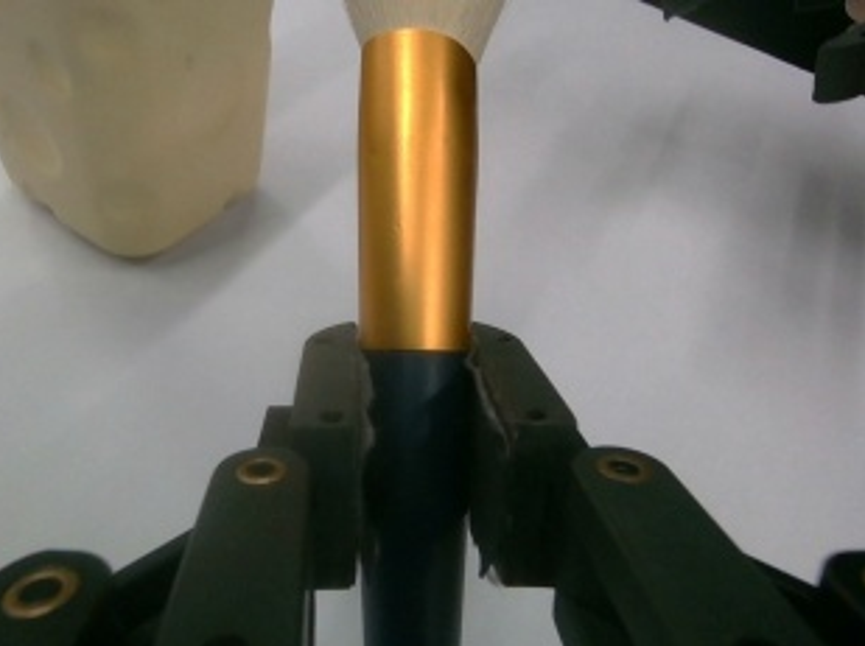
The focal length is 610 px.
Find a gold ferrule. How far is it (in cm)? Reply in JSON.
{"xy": [418, 113], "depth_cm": 7.5}
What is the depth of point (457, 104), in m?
0.076
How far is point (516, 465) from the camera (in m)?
0.067
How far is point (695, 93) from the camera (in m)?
0.404
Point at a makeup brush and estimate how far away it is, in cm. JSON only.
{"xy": [421, 34], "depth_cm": 7.5}
